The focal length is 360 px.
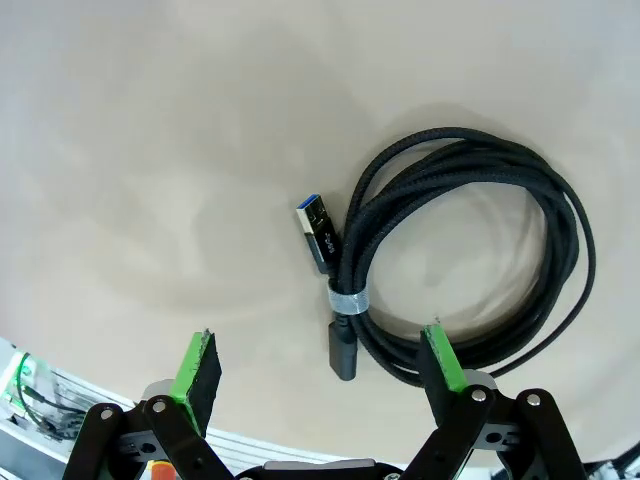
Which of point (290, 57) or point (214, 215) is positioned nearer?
point (290, 57)

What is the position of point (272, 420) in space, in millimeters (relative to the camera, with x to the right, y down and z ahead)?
(-32, 118, 226)

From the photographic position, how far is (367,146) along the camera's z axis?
0.471ft

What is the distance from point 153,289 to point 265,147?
94mm

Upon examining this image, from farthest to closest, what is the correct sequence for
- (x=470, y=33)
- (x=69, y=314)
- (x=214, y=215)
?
(x=69, y=314) > (x=214, y=215) > (x=470, y=33)

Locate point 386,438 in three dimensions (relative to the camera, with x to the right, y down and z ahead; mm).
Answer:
(51, 145, 244)

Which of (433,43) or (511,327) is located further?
(511,327)

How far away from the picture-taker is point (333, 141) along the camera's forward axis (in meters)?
0.14

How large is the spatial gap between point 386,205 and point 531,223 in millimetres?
84

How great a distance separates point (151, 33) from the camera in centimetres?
11.6

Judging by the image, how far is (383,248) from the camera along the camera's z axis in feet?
0.55

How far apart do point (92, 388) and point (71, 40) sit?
1.600ft

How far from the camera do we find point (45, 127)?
129mm

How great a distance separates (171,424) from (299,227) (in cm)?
9.9

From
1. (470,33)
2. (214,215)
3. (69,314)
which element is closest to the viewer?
(470,33)

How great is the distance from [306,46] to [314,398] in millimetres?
195

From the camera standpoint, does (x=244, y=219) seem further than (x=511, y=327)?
No

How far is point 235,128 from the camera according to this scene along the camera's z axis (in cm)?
13.8

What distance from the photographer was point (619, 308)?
19.8 centimetres

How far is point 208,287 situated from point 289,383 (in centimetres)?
8.0

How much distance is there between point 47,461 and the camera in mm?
453

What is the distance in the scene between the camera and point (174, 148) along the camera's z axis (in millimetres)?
140

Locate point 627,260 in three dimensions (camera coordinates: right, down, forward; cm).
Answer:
(20.4, 0.9, 17.8)
